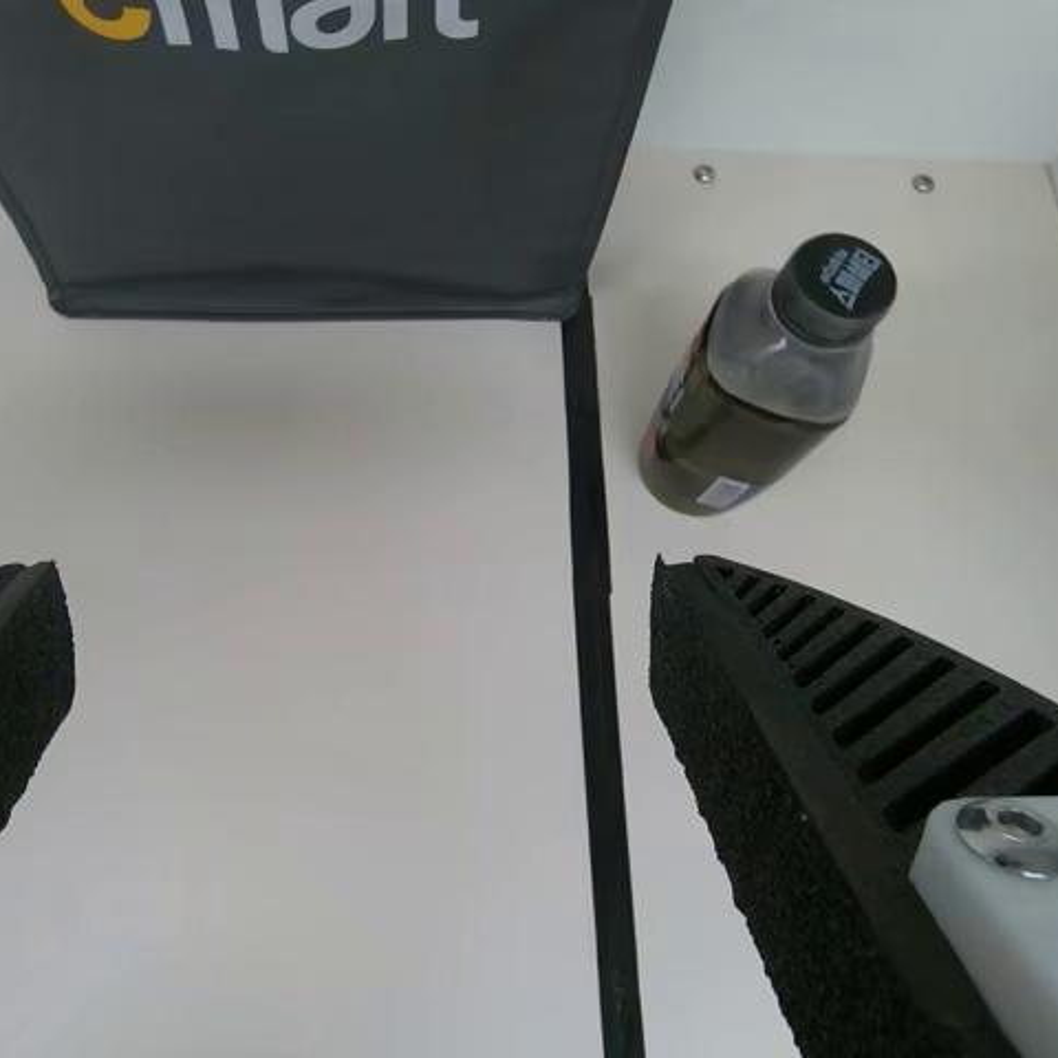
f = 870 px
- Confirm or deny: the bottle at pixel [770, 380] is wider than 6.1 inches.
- No
